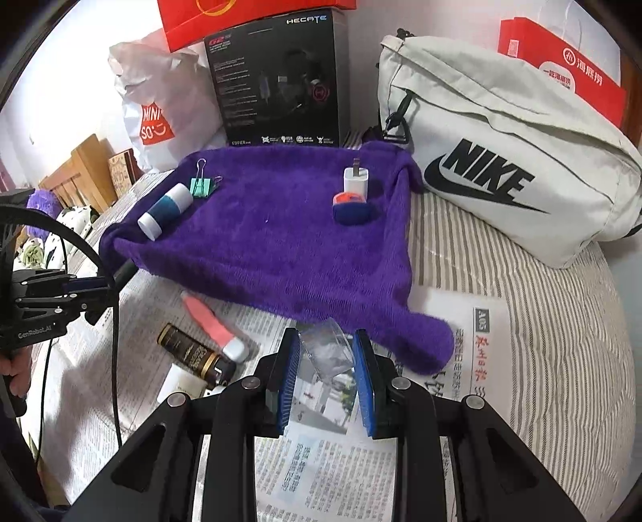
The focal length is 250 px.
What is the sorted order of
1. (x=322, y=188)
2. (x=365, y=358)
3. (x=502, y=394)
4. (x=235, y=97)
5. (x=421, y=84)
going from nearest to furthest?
(x=365, y=358)
(x=502, y=394)
(x=421, y=84)
(x=322, y=188)
(x=235, y=97)

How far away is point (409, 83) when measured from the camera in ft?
0.644

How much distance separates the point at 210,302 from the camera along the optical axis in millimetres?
200

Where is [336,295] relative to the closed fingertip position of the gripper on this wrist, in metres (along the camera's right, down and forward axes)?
(0.005, -0.023, 0.023)

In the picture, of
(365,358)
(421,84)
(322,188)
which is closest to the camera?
(365,358)

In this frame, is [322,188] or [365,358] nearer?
[365,358]

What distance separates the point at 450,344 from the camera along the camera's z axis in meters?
0.136

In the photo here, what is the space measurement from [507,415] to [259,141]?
486 millimetres

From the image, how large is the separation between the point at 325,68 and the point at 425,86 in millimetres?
147

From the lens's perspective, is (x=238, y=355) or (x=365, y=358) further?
(x=238, y=355)

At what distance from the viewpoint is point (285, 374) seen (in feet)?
0.278

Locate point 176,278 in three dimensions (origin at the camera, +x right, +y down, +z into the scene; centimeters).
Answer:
(-14.4, 0.5, 20.6)

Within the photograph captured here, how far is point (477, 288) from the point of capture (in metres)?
0.190

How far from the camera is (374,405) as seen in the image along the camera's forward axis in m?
0.070

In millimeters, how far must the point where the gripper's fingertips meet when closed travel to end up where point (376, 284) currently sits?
51

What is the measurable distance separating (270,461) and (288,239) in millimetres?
189

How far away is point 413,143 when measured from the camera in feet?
0.769

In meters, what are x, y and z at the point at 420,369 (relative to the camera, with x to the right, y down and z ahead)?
(0.062, 0.064, 0.148)

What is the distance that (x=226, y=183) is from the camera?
0.312 metres

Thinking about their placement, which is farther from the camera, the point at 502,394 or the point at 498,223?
the point at 498,223

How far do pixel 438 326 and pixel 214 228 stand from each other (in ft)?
0.787

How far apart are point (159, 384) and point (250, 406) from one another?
0.484 feet

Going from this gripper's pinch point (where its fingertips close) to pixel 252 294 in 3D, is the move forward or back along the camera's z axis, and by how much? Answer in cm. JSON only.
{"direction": "forward", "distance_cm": 4.8}

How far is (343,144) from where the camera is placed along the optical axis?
368mm

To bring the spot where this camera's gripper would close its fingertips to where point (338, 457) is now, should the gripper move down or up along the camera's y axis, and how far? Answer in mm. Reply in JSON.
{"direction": "down", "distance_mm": 77}

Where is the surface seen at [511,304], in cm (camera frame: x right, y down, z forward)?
(16.6, 2.8, 17.5)

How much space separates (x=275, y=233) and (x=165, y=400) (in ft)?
0.640
